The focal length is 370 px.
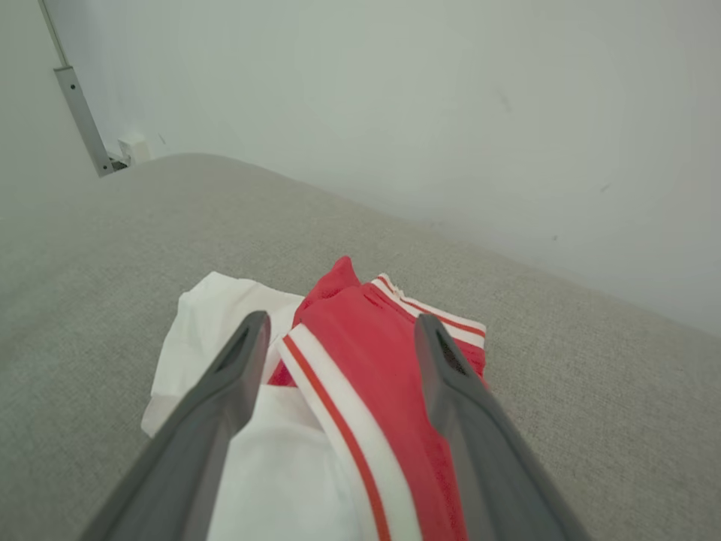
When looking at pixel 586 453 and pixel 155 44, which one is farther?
pixel 155 44

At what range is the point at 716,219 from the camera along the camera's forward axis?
17.20 inches

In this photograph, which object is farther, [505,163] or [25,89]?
[25,89]

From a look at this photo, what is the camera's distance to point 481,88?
1.631ft

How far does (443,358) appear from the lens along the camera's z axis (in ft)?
0.295

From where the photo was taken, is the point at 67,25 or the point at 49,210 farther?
the point at 67,25

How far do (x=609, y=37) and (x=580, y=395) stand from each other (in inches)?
15.56

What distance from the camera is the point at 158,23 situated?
2.489ft

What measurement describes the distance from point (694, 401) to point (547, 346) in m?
0.093

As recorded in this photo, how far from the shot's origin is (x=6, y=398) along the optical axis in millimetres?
210

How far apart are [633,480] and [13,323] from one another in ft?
1.326

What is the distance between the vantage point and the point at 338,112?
64.1cm

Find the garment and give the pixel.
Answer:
(384,368)

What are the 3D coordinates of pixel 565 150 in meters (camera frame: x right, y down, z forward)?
(0.266, -0.155, 0.486)

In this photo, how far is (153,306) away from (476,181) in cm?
48.3

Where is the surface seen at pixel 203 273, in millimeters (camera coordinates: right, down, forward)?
(-126, 3, 290)

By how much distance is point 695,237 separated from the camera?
0.460 meters

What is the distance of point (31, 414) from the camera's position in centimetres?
20.3
